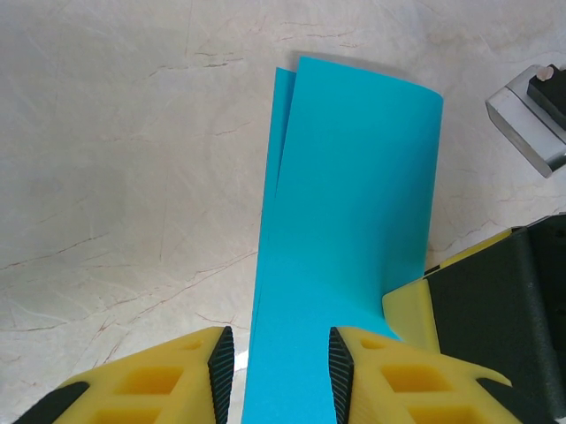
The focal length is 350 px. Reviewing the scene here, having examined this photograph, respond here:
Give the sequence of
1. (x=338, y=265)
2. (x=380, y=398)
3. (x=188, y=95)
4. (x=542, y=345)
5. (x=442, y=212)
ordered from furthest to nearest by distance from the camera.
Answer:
(x=442, y=212), (x=338, y=265), (x=188, y=95), (x=542, y=345), (x=380, y=398)

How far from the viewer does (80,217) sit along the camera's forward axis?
0.394 feet

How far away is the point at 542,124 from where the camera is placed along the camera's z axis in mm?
134

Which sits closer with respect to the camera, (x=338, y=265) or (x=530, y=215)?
(x=338, y=265)

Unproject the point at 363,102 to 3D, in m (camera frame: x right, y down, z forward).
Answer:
(0.043, -0.056, 0.174)

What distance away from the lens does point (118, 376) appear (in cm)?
6.5

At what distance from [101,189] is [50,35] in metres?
0.053

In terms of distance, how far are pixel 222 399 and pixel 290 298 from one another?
8.6 cm

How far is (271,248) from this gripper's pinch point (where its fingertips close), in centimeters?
6.7

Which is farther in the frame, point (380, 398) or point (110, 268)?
point (110, 268)

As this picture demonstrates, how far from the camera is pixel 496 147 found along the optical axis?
24.0cm

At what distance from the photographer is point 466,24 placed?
21.8 cm

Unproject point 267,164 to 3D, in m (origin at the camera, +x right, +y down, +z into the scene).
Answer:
(-0.005, -0.022, 0.155)

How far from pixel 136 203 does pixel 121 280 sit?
0.029m

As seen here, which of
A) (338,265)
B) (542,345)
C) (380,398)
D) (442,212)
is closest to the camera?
(380,398)

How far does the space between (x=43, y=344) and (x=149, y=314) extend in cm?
3.5

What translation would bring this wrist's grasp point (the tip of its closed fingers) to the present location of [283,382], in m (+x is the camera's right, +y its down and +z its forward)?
(0.002, 0.045, 0.070)

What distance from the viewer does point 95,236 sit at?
0.123 m

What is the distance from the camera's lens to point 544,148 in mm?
133

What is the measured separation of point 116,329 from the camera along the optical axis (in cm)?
12.7

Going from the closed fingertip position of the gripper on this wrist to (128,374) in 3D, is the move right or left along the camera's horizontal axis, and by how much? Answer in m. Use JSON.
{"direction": "left", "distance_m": 0.030}

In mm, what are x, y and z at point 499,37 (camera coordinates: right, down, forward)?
(152, -121, 236)

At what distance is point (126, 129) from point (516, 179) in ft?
0.869

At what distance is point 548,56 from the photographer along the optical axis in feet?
0.884

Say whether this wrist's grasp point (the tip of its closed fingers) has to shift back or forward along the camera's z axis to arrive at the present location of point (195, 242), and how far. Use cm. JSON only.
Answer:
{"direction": "forward", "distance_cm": 4.8}

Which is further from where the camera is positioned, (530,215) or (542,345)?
(530,215)

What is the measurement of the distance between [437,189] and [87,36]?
0.193 metres
